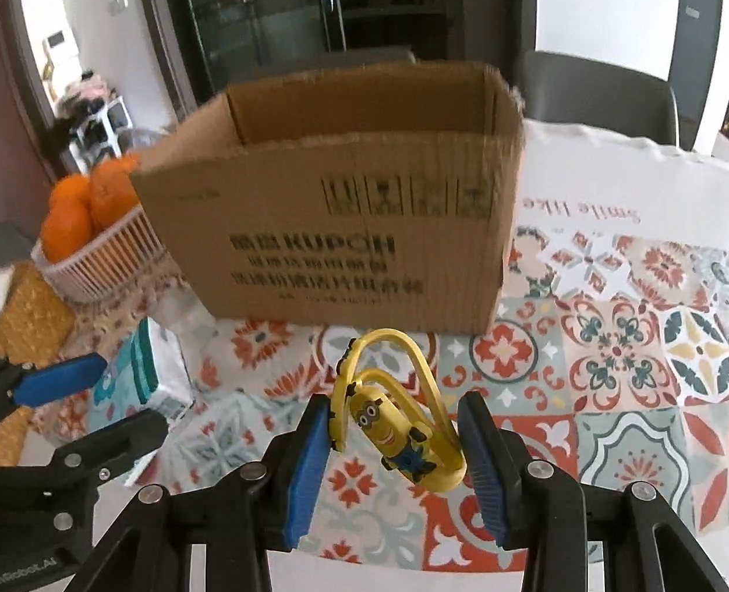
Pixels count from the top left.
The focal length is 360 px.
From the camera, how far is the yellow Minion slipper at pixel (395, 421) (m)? Around 0.105 metres.
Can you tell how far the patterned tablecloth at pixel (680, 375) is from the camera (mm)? Around 190 millimetres.
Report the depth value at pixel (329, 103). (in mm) Around 273 millimetres.
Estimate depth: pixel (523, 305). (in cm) Around 25.9 centimetres.
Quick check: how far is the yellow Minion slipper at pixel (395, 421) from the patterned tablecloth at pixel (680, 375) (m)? Around 0.247 metres.
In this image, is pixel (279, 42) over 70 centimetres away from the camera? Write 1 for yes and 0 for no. 1
